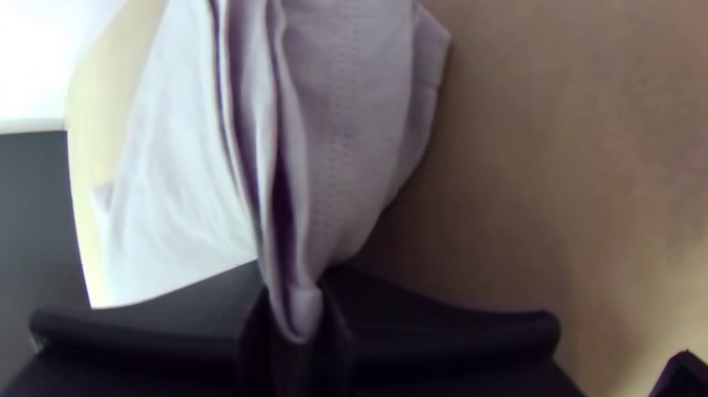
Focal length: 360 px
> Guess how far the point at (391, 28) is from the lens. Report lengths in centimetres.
8.2
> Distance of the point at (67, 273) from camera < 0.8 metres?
No
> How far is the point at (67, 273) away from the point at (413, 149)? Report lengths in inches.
69.7
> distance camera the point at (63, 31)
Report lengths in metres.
0.290
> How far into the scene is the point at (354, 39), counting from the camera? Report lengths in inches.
3.2
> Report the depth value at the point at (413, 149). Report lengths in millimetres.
101
